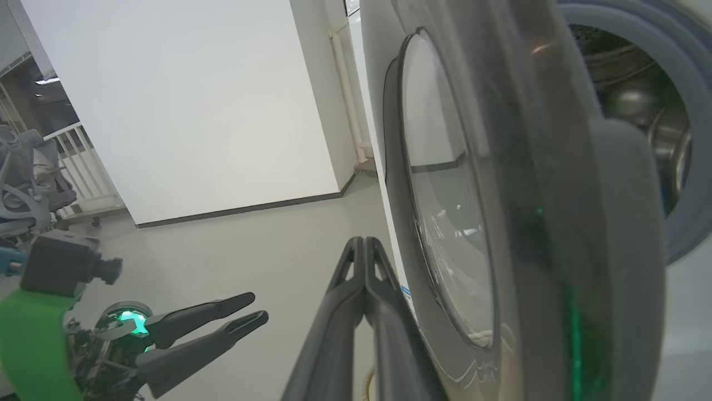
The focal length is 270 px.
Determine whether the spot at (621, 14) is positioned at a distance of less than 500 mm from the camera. Yes
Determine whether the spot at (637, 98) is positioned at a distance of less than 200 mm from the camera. No
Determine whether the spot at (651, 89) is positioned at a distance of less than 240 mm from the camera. No
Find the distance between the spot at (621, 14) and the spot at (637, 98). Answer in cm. 39.3 cm
